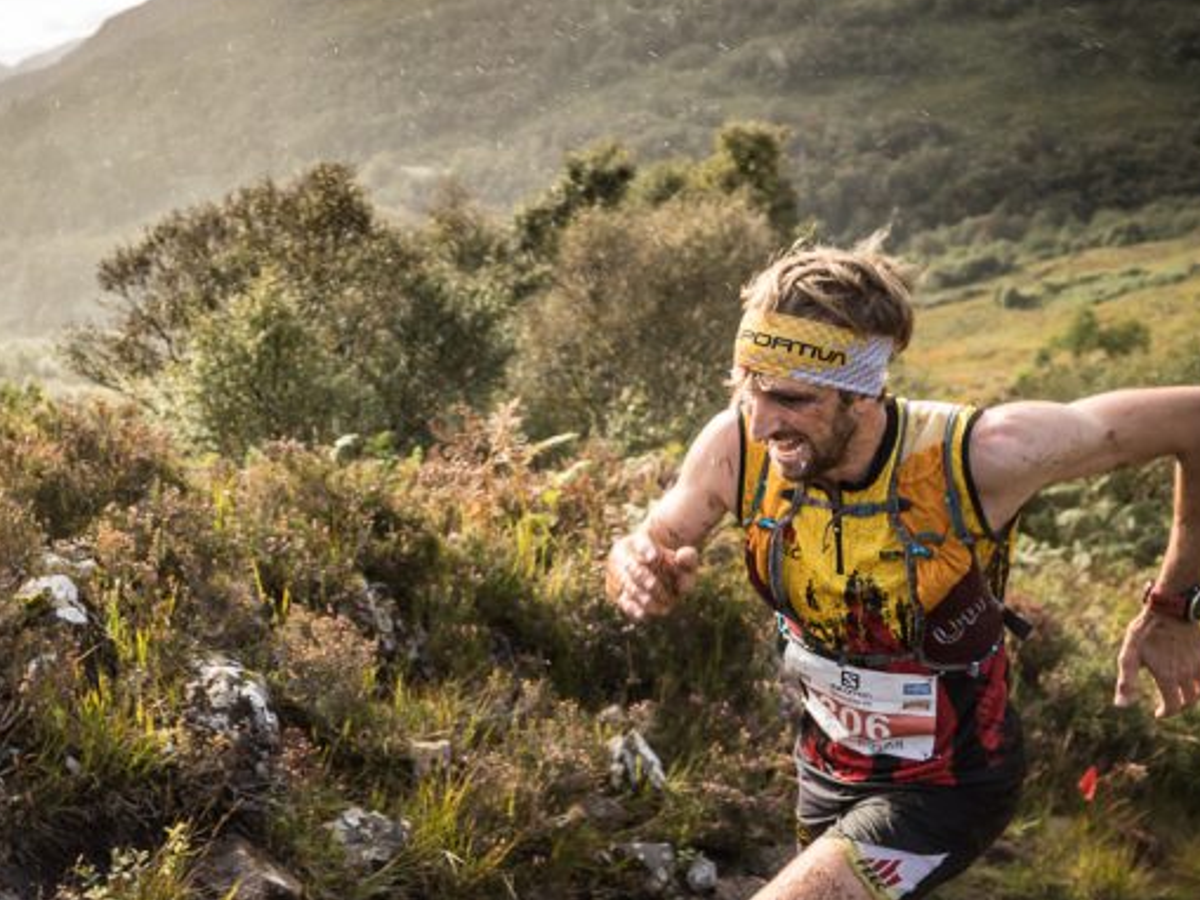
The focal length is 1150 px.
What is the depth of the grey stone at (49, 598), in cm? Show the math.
Edges: (17, 589), (91, 620)
Real size ≈ 31.5 cm
Size in the image = √((91 − 17)² + (620 − 589)²) = 80 px
Distance = focal length × real size ÷ size in the image = 1150 × 31.5 ÷ 80 = 452.8 cm
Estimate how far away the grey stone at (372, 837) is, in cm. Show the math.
Edges: (327, 827), (408, 827)
Real size ≈ 29.0 cm
Size in the image = 408 − 327 = 81 px
Distance = focal length × real size ÷ size in the image = 1150 × 29.0 ÷ 81 = 411.7 cm
